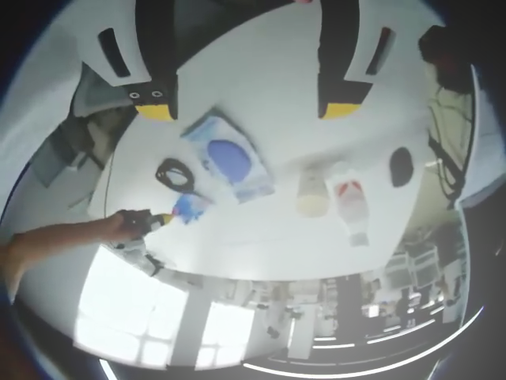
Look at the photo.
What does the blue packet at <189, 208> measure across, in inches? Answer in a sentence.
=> The real-world width of the blue packet at <189, 208> is close to 3.7 in.
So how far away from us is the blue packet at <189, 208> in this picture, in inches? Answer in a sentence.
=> In camera coordinates, the blue packet at <189, 208> has a depth of 20.0 in.
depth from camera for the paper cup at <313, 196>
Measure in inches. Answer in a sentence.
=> The paper cup at <313, 196> lies at roughly 10.8 in from the camera.
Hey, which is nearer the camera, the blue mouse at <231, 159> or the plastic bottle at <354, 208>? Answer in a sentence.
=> Between the blue mouse at <231, 159> and the plastic bottle at <354, 208>, the one that comes first in depth is the plastic bottle.
